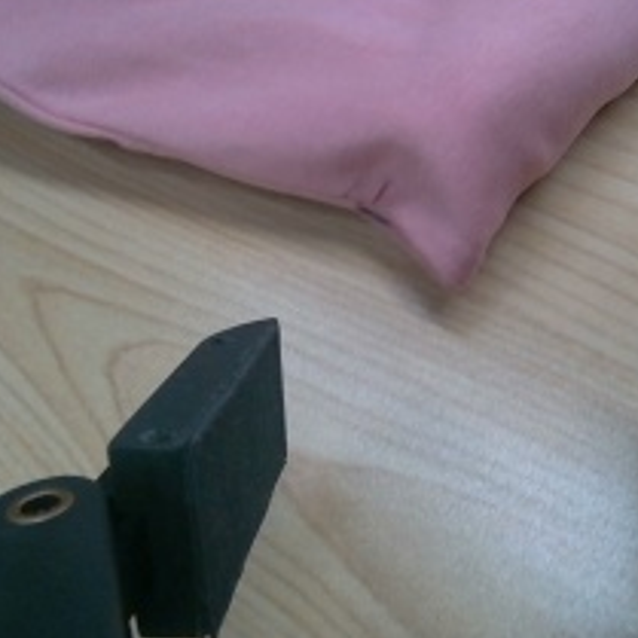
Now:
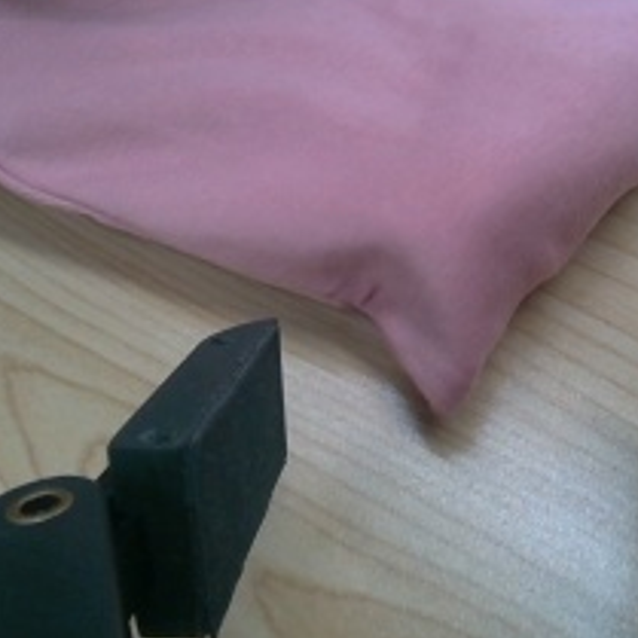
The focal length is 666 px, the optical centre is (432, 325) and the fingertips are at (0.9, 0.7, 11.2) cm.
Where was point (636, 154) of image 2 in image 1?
[616, 61]
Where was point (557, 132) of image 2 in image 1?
[544, 38]
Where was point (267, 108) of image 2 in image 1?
[274, 38]
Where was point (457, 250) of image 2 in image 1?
[461, 136]
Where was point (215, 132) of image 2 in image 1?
[230, 57]
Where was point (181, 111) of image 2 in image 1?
[194, 46]
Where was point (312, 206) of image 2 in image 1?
[322, 115]
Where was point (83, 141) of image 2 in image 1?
[102, 79]
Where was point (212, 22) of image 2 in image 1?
out of view
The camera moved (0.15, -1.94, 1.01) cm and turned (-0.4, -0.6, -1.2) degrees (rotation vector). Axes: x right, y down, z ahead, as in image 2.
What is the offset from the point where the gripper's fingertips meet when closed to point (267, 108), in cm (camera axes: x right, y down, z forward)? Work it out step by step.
Same point in image 1: (274, 38)
Lens distortion: small
Without the rotation = (274, 38) rotated by (0.4, 0.6, 1.2) degrees = (287, 30)
Parallax in y = 30 - 108 = -78 px
Pixels from centre = 30 - 325 = -295 px
Depth = (focal length * move down - pixels from centre * move ahead) / parallax = (666 * (-1.94) - (-295) * 1.01) / (-78) = (-1292.04 - (-297.95)) / (-78) = -994.09 / (-78) = 12.7 cm
Right of the camera = (x - centre x) * depth / focal length = (267 - 432) * 12.7 / 666 = -3.1 cm
Down from the camera = (y - centre y) * depth / focal length = (108 - 325) * 12.7 / 666 = -4.1 cm
Offset = (right, down, depth) - fingertips = (-3.1, -4.1, 12.7) - (0.9, 0.7, 11.2) = (-4.0, -4.8, 1.5) cm
Between the fingers? no
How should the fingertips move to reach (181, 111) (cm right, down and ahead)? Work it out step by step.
Same point in image 1: (194, 46)
Lens distortion: small
Without the rotation = (194, 46) rotated by (0.4, 0.6, 1.2) degrees = (207, 37)
Parallax in y = 37 - 111 = -74 px
Pixels from centre = 37 - 325 = -288 px
Depth = (focal length * move down - pixels from centre * move ahead) / parallax = (666 * (-1.94) - (-288) * 1.01) / (-74) = (-1292.04 - (-290.88)) / (-74) = -1001.16 / (-74) = 13.5 cm
Right of the camera = (x - centre x) * depth / focal length = (181 - 432) * 13.5 / 666 = -5.1 cm
Down from the camera = (y - centre y) * depth / focal length = (111 - 325) * 13.5 / 666 = -4.3 cm
Offset = (right, down, depth) - fingertips = (-5.1, -4.3, 13.5) - (0.9, 0.7, 11.2) = (-6.0, -5.0, 2.3) cm
Between the fingers? no
